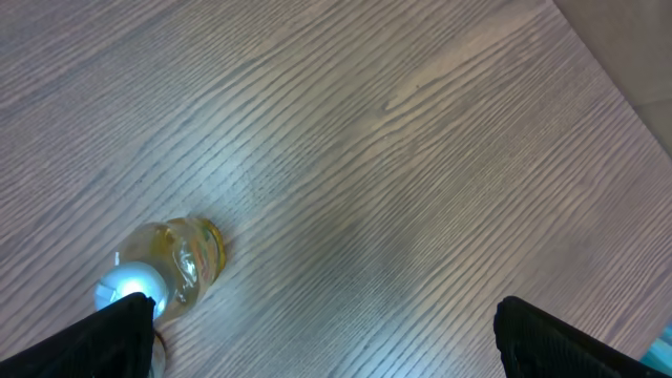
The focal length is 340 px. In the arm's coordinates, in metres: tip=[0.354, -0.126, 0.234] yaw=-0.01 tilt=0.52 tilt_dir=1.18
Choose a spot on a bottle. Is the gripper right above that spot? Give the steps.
Bottle: at (180, 261)
Spot straight below the gripper: (282, 236)
Gap right in the image ≈ -0.066 m
Gap up in the image ≈ -0.004 m
Image right, in the arm's axes = (cos(yaw), sin(yaw)) = (cos(-0.01), sin(-0.01)) = (1.000, -0.010)
Image up, in the arm's axes = (-sin(yaw), cos(yaw)) = (0.010, 1.000)
Move = gap right × image right + gap up × image up = -0.066 × (1.000, -0.010) + (-0.004) × (0.010, 1.000) = (-0.066, -0.003) m
Goal = tip + move = (0.354, -0.126) + (-0.066, -0.003) = (0.288, -0.129) m
Length of the move = √((-0.066)² + (-0.003)²) = 0.066 m
Lined up (within 0.02 m)? 0.066 ≥ 0.02, so no
